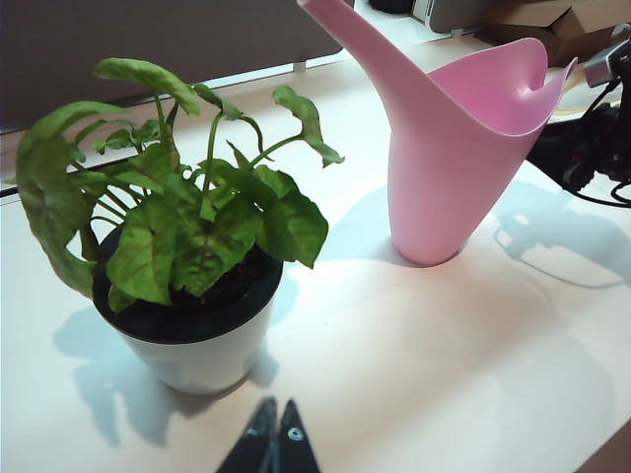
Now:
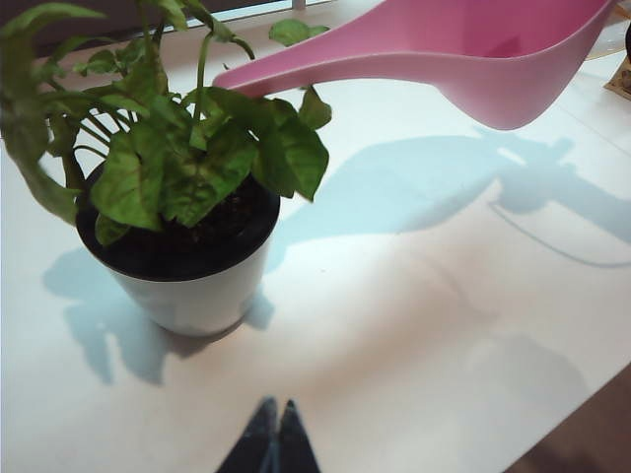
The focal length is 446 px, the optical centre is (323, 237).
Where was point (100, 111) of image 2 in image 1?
[116, 187]
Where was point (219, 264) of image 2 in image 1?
[225, 326]
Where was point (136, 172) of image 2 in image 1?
[149, 247]
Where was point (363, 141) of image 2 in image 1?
[363, 196]
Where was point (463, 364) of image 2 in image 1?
[468, 419]
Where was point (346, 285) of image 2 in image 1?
[349, 339]
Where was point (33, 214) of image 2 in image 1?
[45, 274]
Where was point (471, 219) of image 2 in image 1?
[470, 270]
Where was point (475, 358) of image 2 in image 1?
[479, 412]
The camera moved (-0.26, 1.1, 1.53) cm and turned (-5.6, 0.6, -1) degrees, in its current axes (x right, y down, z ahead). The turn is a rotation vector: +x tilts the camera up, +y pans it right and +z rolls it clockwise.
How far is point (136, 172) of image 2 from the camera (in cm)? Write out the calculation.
Same point in image 1: (149, 247)
Lens distortion: small
Without the rotation = (149, 247) rotated by (5.6, -0.6, 1) degrees = (143, 200)
Disparity in y = 200 - 172 = 28 px
Pixels from centre = 200 - 237 = -37 px
Depth = (focal length · move down - pixels from centre · move ahead) / disparity = (446 · 1.1 - (-37) · 1.53) / 28 = (490.6 - (-56.61)) / 28 = 547.21 / 28 = 19.5 cm
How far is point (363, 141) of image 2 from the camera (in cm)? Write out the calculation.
Same point in image 1: (363, 196)
Lens distortion: small
Without the rotation = (363, 196) rotated by (5.6, -0.6, 1) degrees = (360, 152)
Disparity in y = 152 - 141 = 11 px
Pixels from centre = 152 - 237 = -85 px
Depth = (focal length · move down - pixels from centre · move ahead) / disparity = (446 · 1.1 - (-85) · 1.53) / 11 = (490.6 - (-130.05)) / 11 = 620.65 / 11 = 56.4 cm
